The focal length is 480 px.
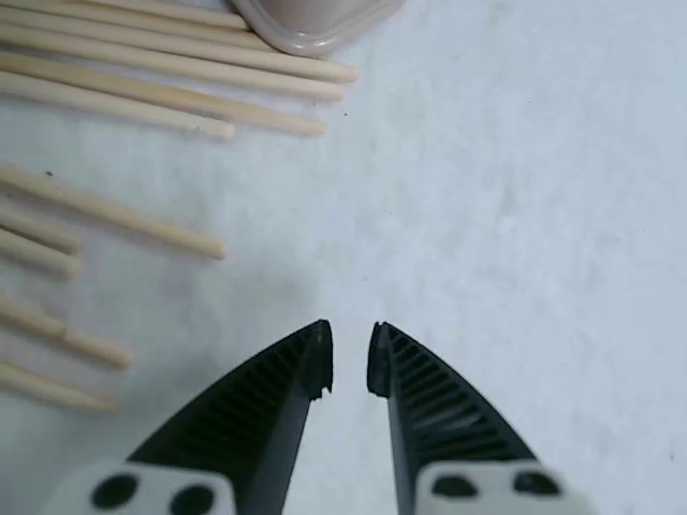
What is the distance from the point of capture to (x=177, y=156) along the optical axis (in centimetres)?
19.8

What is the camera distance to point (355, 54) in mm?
226

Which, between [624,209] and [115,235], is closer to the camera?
[115,235]

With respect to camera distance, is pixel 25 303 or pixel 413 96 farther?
pixel 413 96

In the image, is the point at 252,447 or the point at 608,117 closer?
the point at 252,447

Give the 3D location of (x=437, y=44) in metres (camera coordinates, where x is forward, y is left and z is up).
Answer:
(0.242, -0.042, 0.106)

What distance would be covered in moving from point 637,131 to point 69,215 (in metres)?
0.297

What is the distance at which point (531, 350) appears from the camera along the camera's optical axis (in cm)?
24.0

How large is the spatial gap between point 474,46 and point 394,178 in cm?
8.7

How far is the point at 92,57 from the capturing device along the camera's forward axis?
7.51 inches

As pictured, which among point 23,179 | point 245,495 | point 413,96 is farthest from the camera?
point 413,96

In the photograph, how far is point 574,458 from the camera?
23.8 cm

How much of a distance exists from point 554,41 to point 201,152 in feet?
0.666

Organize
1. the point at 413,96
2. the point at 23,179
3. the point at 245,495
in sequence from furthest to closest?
the point at 413,96, the point at 23,179, the point at 245,495

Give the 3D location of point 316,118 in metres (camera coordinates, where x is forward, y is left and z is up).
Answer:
(0.218, 0.017, 0.063)

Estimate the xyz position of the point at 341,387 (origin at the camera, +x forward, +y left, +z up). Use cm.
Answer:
(20.6, 0.5, -5.5)

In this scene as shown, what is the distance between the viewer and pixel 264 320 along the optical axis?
0.199 meters

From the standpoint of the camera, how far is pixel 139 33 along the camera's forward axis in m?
0.195

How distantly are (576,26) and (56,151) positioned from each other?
0.274m

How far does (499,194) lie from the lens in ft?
0.806

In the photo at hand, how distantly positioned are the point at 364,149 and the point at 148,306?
0.375 feet

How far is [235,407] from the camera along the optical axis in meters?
0.093

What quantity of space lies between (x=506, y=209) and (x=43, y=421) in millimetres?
217
